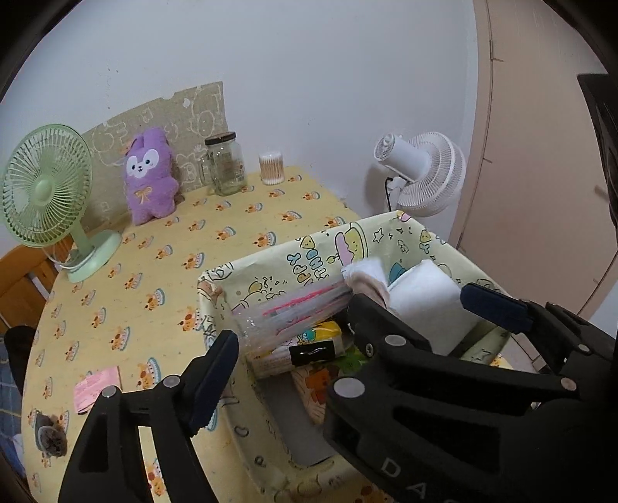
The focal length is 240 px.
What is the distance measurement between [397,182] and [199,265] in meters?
0.587

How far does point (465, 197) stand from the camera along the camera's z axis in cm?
100.2

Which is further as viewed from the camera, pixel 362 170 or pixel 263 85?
pixel 362 170

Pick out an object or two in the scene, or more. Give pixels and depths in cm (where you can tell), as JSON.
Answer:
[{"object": "clear bag", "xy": [294, 310]}, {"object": "bin", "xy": [445, 248], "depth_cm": 17.6}, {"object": "plush", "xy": [149, 178], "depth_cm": 42.4}, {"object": "table", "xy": [162, 279], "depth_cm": 30.9}]

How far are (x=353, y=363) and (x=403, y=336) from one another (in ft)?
0.358

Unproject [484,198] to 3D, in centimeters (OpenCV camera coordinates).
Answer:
(82.6, -26.9, 89.1)

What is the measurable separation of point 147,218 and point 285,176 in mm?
355

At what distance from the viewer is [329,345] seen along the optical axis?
0.544ft

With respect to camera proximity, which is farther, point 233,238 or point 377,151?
point 377,151

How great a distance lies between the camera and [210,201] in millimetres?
505

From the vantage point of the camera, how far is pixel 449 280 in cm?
16.3

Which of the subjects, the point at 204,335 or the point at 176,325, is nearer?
the point at 204,335

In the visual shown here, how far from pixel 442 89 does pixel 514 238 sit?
0.704 meters

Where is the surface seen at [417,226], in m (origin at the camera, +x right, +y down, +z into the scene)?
(0.098, -0.024, 0.201)

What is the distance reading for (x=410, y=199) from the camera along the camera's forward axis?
0.661 m

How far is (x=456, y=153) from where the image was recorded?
1.793 feet

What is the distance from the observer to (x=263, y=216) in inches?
16.62

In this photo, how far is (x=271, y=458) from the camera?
0.255ft
